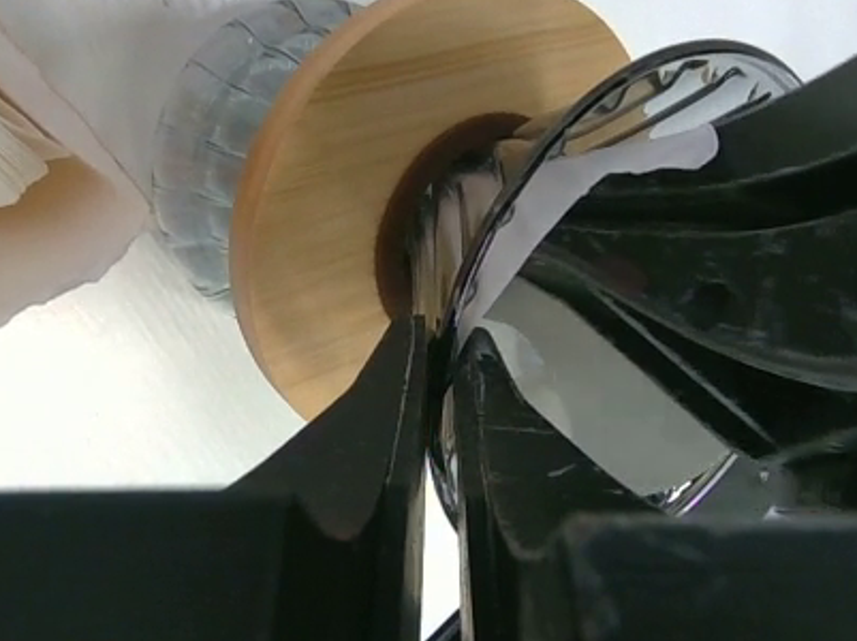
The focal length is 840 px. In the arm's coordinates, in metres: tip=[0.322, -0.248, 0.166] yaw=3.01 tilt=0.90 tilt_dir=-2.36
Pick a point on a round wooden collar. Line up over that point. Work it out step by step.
Round wooden collar: at (447, 52)
Where the gripper would land: (329, 293)
Offset right in the picture ≈ 0.029 m
Offset up in the picture ≈ 0.050 m
Picture right, in the arm's axes = (cos(yaw), sin(yaw)) = (cos(3.01), sin(3.01)) = (-0.991, 0.131)
Picture up, in the arm's axes = (-sin(yaw), cos(yaw)) = (-0.131, -0.991)
Move = offset right * picture right + offset up * picture up = 0.029 * (-0.991, 0.131) + 0.050 * (-0.131, -0.991) = (-0.035, -0.046) m
New position = tip + move = (0.322, -0.248) + (-0.035, -0.046) = (0.287, -0.294) m
Length of the move = sqrt((-0.035)^2 + (-0.046)^2) = 0.058 m
Lined up already (within 0.02 m)? 0.058 >= 0.02, so no
